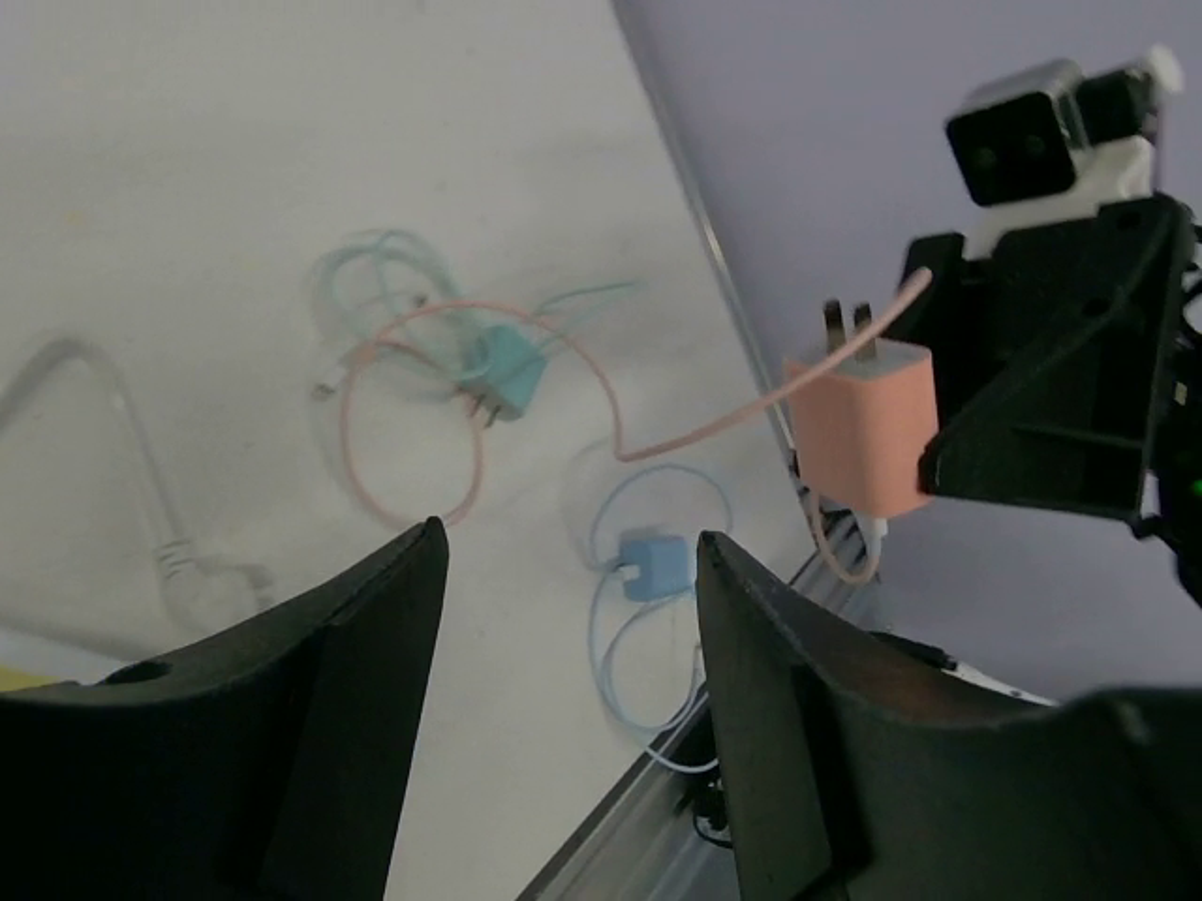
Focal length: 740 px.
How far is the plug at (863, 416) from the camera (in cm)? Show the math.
Real size ~ 4.5 cm
Edges: (857, 354), (874, 518)
Apparent size = sqrt((874 - 857)**2 + (518 - 354)**2) = 165 px
Depth = focal length * real size / apparent size = 740 * 4.5 / 165 = 20.2 cm
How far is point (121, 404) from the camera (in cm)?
31.3
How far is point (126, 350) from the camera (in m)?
0.319
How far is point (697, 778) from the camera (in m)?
0.527
